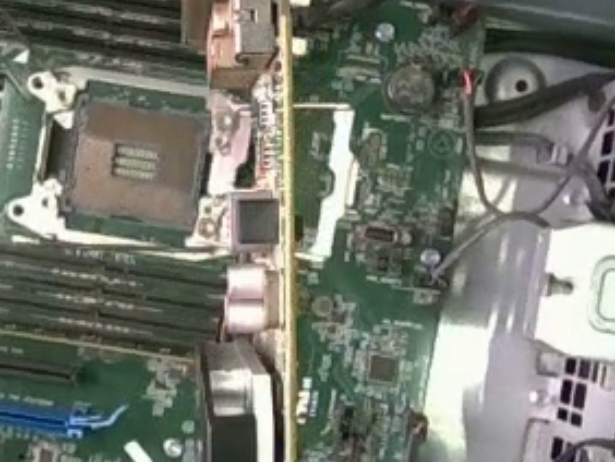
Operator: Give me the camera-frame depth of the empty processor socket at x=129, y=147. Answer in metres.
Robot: 0.369
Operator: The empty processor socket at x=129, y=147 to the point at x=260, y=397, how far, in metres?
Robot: 0.248
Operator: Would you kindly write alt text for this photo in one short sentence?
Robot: A top-down view inside an open computer, showing a green motherboard, memory slots, cables and an upright board seen edge-on.
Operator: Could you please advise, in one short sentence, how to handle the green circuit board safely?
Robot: Hold it by its edges and ground yourself first to avoid static damage.
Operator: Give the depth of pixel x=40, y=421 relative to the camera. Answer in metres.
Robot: 0.353
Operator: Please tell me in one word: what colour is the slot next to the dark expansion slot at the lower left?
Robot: Blue
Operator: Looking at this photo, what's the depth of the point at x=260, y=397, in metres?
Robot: 0.140
